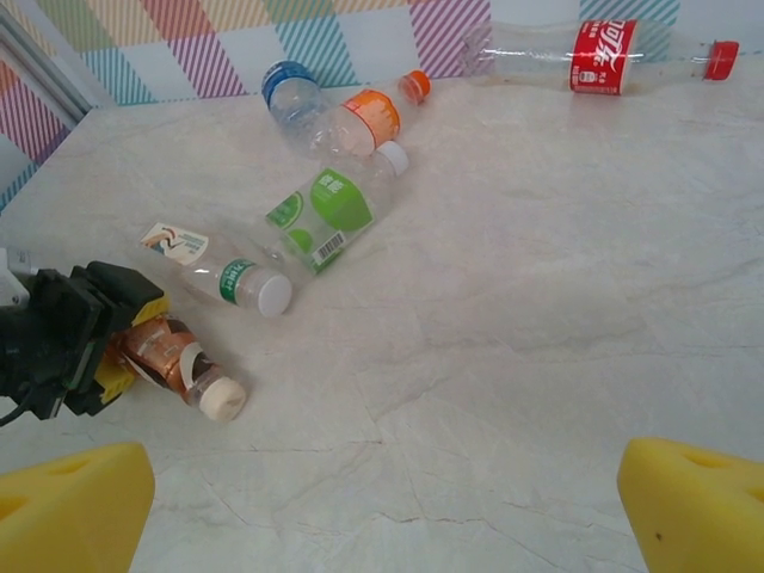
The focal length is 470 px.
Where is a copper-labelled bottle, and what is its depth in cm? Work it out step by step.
Position in the image: (177, 356)
Edge pixels: (165, 389), (199, 346)
Span in the image = sqrt((199 - 165)**2 + (389 - 346)**2) = 55 px
True span ~ 4.1 cm
Distance = focal length * true span / span in the image = 470 * 4.1 / 55 = 35.0 cm
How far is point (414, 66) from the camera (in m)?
0.567
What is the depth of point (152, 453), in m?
0.370
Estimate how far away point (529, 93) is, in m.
0.493
